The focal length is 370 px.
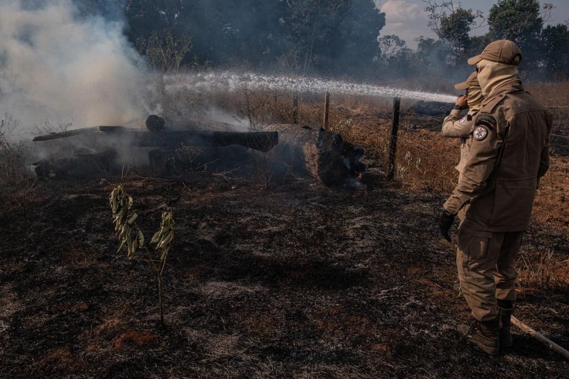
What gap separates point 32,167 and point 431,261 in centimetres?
742

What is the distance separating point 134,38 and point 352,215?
2018 cm

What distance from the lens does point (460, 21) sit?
2173cm

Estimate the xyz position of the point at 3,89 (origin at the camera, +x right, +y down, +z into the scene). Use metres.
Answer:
(-6.72, -2.41, 8.76)

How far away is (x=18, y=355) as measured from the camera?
251cm

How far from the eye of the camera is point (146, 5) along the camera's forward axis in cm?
2080

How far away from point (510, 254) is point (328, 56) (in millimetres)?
26079

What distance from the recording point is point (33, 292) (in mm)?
3246

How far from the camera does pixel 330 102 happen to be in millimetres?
15484

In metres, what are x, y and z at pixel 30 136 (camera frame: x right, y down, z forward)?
(-5.76, -1.21, 8.30)

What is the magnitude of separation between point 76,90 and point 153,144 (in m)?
3.77

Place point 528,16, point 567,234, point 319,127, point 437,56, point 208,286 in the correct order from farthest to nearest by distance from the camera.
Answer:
point 437,56
point 528,16
point 319,127
point 567,234
point 208,286

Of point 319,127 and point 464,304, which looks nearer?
point 464,304

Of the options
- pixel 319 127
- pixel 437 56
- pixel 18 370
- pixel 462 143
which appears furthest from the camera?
pixel 437 56

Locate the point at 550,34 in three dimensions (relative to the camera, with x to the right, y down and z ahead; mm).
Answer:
(15669, -9136, 21562)

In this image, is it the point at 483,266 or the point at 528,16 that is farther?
the point at 528,16

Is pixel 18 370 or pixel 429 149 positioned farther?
pixel 429 149

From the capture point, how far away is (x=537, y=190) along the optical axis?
5996mm

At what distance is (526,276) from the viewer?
3506 mm

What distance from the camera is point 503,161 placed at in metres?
2.40

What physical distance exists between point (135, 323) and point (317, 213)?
2.97m

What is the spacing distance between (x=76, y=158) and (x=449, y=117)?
6196mm

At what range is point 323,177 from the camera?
625 cm
